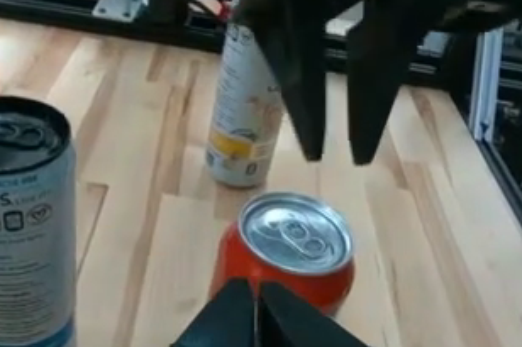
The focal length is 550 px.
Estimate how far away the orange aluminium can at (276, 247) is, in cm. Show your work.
Physical span ≈ 6.0 cm
Edge pixels: (221, 239), (353, 260)
Span in pixels = √((353 − 221)² + (260 − 239)²) = 134 px
Distance from the camera = focal length × physical span / span in pixels = 550 × 6.0 / 134 = 24.6 cm
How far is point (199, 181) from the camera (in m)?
0.468
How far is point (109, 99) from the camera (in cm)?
54.9
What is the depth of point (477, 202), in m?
0.505
